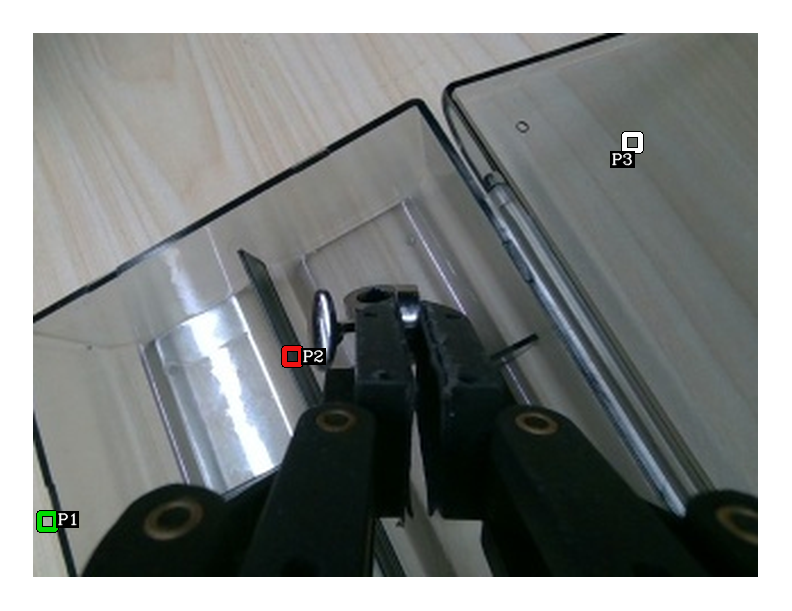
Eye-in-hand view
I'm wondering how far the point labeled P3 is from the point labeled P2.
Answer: The distance is about 124 mm.
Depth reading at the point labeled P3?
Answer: Around 156 mm.
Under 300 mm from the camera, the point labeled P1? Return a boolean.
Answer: True
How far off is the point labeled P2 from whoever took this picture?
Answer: 153 mm from the camera.
